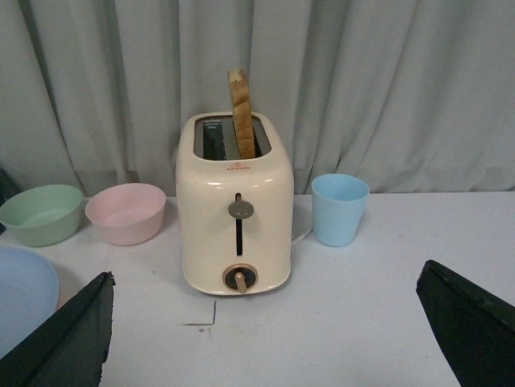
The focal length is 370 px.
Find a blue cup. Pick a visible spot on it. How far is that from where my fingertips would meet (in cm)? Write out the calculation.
Where the fingertips would meet: at (250, 274), depth ≈ 10.0 cm
Blue cup: at (338, 228), depth ≈ 48.8 cm
Ahead = object depth − fingertip depth = 48.8 − 10.0 = 38.8 cm
Right of the fingertips ≈ 14.8 cm
Down from the fingertips ≈ 2.6 cm
Straight-line distance = √(ahead² + right² + down²) = √(38.8² + 14.8² + 2.6²) = 41.6 cm
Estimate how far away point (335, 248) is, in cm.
50.8
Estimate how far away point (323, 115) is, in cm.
53.6
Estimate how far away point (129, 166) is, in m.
0.593
